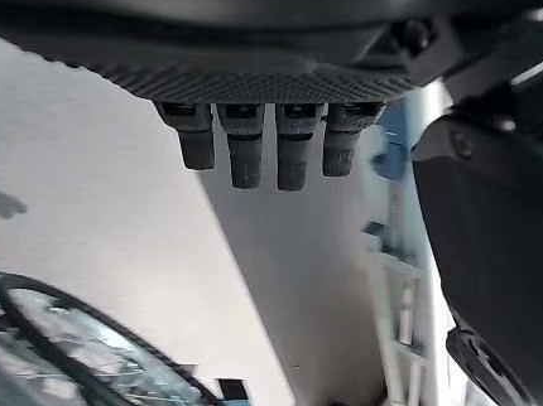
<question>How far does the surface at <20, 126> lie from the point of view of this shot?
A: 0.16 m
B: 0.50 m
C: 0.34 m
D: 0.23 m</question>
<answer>B</answer>
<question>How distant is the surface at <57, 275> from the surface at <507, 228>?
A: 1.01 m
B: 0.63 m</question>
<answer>B</answer>
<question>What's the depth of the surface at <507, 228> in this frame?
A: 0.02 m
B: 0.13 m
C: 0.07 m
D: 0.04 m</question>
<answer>C</answer>
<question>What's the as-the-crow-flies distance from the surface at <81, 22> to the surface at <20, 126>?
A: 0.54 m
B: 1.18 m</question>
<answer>A</answer>
